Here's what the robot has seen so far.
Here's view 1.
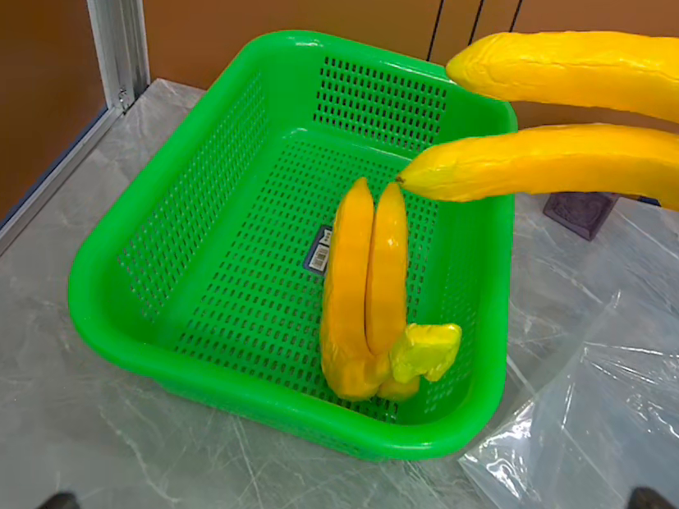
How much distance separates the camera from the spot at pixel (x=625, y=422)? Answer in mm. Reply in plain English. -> The photo places the spot at pixel (x=625, y=422) at a depth of 424 mm.
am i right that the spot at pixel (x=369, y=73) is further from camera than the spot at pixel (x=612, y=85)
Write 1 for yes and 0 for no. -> 1
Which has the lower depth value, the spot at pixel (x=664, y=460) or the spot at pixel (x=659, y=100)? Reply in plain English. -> Measured from the camera, the closer of the spot at pixel (x=664, y=460) and the spot at pixel (x=659, y=100) is the spot at pixel (x=659, y=100).
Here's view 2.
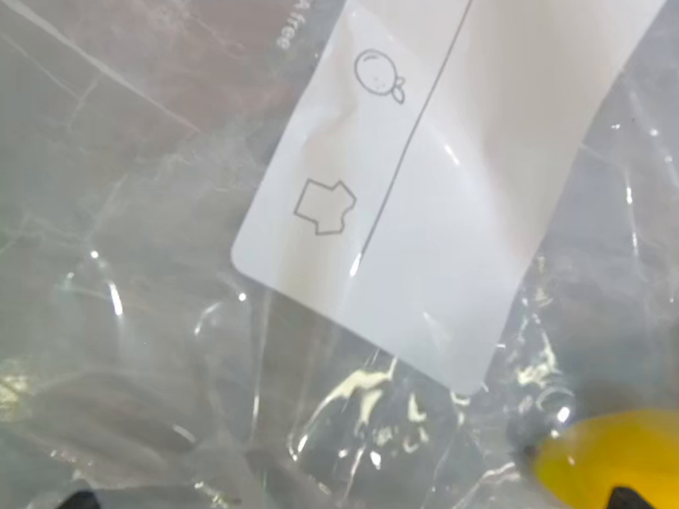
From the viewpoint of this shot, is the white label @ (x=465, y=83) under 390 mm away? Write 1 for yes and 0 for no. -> 1
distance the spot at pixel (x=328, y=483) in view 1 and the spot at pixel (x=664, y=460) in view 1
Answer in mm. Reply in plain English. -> The distance separating the spot at pixel (x=328, y=483) in view 1 and the spot at pixel (x=664, y=460) in view 1 is roughly 247 mm.
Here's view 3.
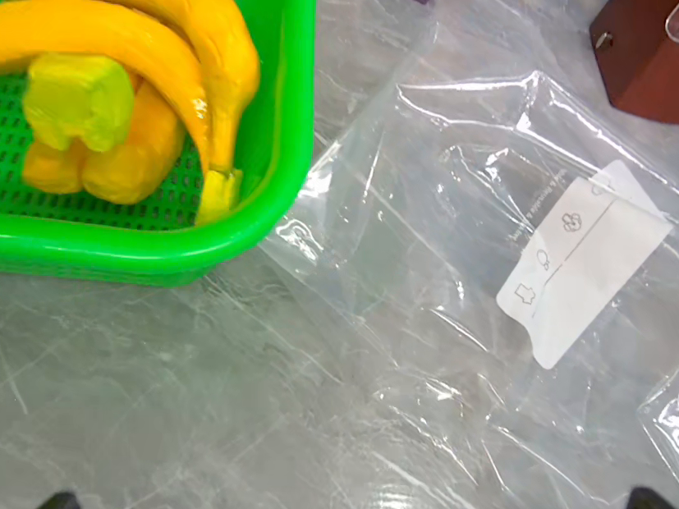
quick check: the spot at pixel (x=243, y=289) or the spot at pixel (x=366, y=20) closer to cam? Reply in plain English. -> Of the two, the spot at pixel (x=243, y=289) and the spot at pixel (x=366, y=20), the one nearest the camera is the spot at pixel (x=243, y=289).
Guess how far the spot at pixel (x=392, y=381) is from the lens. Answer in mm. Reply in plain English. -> From the look of it, the spot at pixel (x=392, y=381) is 303 mm from the camera.
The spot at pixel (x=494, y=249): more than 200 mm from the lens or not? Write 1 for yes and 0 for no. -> 1
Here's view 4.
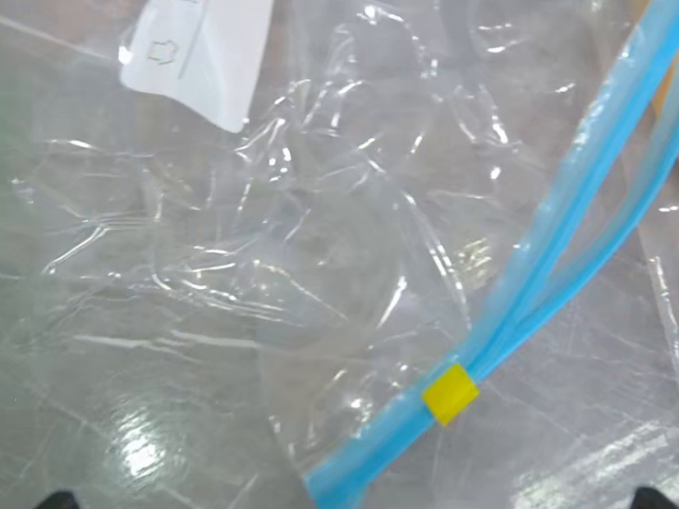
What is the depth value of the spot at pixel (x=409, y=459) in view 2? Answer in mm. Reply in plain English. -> Measured from the camera, the spot at pixel (x=409, y=459) in view 2 is 151 mm away.
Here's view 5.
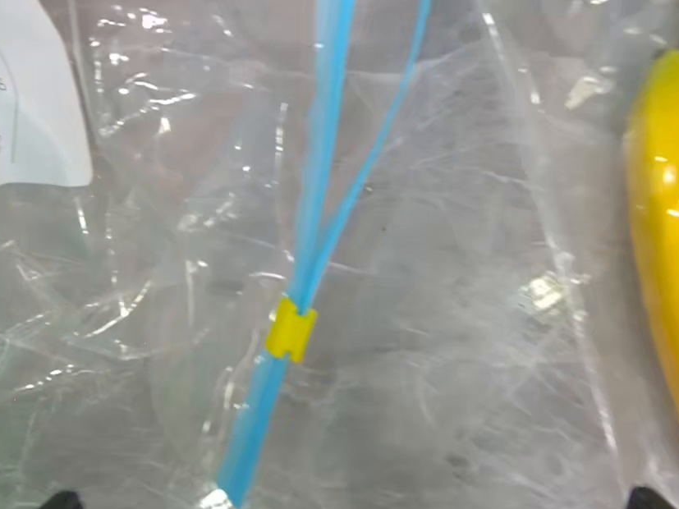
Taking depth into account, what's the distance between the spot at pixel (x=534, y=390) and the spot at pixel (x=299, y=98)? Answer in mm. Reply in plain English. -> The spot at pixel (x=534, y=390) and the spot at pixel (x=299, y=98) sit about 141 mm from each other.
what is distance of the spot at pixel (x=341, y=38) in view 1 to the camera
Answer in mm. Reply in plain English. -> The spot at pixel (x=341, y=38) in view 1 is at a depth of 579 mm.
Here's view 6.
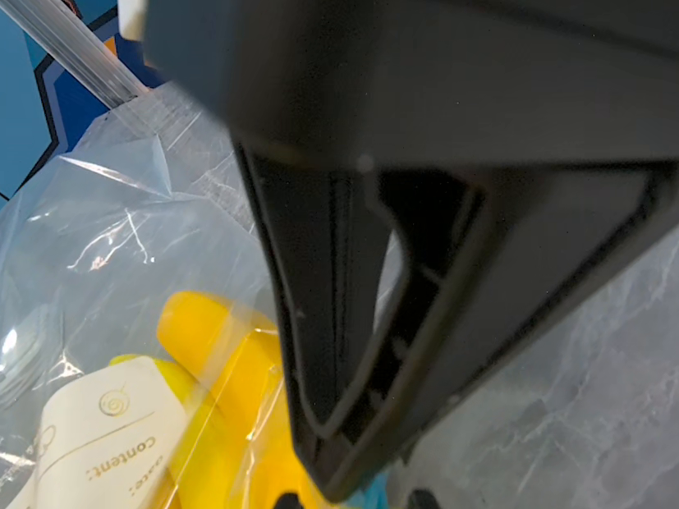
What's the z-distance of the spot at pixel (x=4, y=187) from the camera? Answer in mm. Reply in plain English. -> Along the camera's viewing axis, the spot at pixel (x=4, y=187) is 647 mm out.
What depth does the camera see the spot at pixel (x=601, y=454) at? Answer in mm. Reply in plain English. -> The distance from the camera to the spot at pixel (x=601, y=454) is 164 mm.
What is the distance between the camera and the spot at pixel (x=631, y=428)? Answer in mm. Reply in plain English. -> The estimated depth of the spot at pixel (x=631, y=428) from the camera is 163 mm.
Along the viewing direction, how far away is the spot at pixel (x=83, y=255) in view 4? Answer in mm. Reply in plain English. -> The range from the camera to the spot at pixel (x=83, y=255) in view 4 is 235 mm.
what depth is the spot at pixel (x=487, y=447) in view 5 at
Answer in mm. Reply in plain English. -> The z-distance from the camera to the spot at pixel (x=487, y=447) in view 5 is 188 mm.
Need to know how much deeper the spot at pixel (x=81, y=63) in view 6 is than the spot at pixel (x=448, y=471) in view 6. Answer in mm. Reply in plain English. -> Subtracting the depth of the spot at pixel (x=448, y=471) in view 6 from that of the spot at pixel (x=81, y=63) in view 6 gives 522 mm.
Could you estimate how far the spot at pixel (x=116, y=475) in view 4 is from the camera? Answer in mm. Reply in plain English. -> The scene depth at the spot at pixel (x=116, y=475) in view 4 is 216 mm.
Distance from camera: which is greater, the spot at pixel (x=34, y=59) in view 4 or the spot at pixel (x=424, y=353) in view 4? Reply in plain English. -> When the spot at pixel (x=34, y=59) in view 4 and the spot at pixel (x=424, y=353) in view 4 are compared by camera distance, the farther is the spot at pixel (x=34, y=59) in view 4.
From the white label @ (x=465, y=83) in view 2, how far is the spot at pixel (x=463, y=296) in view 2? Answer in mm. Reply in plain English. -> The 3D distance between the white label @ (x=465, y=83) in view 2 and the spot at pixel (x=463, y=296) in view 2 comes to 62 mm.
